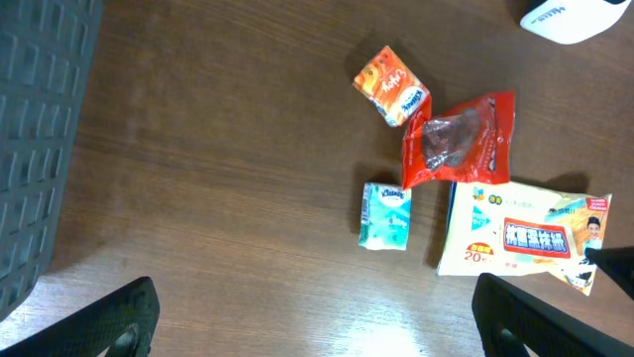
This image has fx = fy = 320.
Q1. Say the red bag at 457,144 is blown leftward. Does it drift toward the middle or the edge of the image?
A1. the middle

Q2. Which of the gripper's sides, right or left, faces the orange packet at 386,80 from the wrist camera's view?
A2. right

